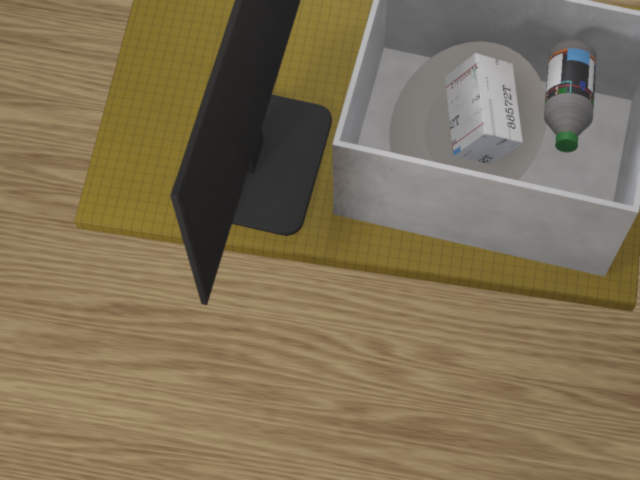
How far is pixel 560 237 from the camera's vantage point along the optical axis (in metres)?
1.72

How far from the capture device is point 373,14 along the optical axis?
67.65 inches

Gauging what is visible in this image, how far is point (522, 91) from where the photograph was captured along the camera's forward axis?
1769 mm

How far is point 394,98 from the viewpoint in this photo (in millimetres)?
1914

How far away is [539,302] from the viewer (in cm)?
252.0

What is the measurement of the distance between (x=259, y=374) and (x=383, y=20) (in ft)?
2.89

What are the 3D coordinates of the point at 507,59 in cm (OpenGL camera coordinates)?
(26.6, 25.7, -178.9)

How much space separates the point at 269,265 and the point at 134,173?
2.374ft

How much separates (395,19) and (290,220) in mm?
340

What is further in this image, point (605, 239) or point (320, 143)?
point (320, 143)

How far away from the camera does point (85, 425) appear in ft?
7.98

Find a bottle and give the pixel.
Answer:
[570, 92]

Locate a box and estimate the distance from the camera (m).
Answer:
(483, 109), 1.691 m

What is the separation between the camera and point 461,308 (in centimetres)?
251.7

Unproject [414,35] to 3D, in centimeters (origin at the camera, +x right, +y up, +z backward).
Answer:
(14.2, 30.8, -189.7)

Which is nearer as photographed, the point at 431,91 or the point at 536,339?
the point at 431,91

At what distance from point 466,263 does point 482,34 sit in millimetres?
339

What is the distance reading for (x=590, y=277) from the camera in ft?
5.90

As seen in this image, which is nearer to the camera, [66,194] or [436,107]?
[436,107]
